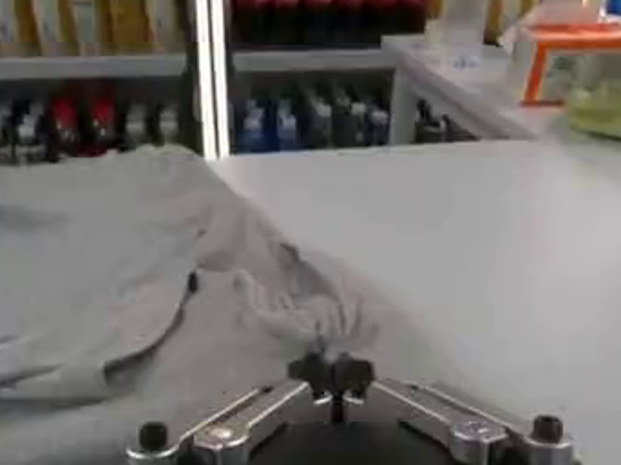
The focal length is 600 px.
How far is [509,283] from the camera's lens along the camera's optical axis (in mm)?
401

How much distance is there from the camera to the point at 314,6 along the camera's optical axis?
4.147 ft

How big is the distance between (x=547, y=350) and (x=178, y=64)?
1065 millimetres

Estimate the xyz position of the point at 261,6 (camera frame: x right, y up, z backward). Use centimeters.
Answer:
(-10.1, 46.6, -124.5)

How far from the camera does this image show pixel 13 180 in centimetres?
51.0

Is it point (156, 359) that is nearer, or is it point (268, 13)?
point (156, 359)

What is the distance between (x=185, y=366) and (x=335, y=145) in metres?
1.14

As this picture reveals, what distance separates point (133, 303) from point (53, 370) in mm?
68

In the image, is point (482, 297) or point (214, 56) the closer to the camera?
point (482, 297)

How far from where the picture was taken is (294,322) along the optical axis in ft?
1.05

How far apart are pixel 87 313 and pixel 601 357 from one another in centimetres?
29.3

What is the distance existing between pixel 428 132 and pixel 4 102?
38.79 inches

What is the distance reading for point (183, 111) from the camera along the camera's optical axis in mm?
1383

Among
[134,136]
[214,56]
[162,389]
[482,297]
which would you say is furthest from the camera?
[134,136]

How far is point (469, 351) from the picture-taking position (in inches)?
13.23

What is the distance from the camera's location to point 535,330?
357 millimetres

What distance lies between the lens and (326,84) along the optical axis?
1.50 m

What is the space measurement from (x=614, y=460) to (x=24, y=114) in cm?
137.8

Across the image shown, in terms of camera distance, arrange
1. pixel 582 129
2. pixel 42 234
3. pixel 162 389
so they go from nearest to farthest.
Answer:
pixel 162 389 → pixel 42 234 → pixel 582 129

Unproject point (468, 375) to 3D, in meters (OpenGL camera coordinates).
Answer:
(0.084, -0.077, -0.319)

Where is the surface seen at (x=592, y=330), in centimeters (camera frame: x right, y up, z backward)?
(17.1, -5.9, -35.9)

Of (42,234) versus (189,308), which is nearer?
(189,308)

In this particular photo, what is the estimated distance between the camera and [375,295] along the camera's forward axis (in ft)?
1.25
